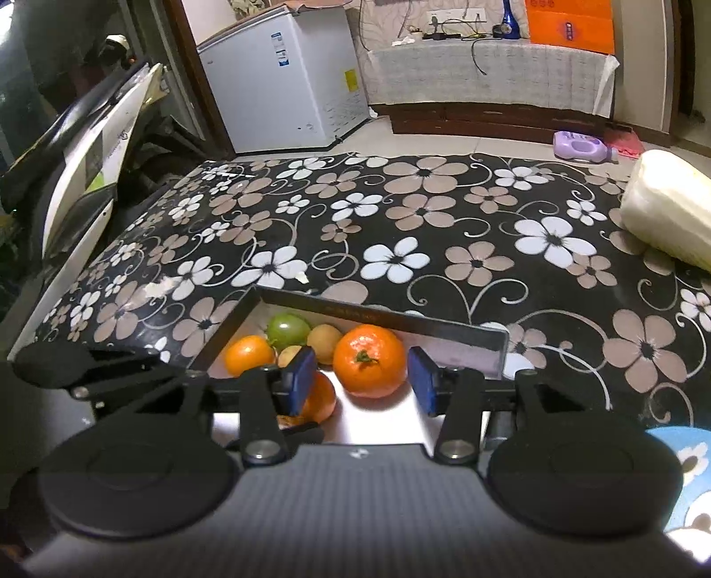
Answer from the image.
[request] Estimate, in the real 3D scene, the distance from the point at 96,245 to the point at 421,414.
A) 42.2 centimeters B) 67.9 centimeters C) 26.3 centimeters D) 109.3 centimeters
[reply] D)
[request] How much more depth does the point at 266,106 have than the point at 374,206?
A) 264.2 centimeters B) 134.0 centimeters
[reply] B)
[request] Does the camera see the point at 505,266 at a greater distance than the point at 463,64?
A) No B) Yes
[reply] A)
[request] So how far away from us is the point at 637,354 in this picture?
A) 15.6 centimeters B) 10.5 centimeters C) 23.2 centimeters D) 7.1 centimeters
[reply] A)
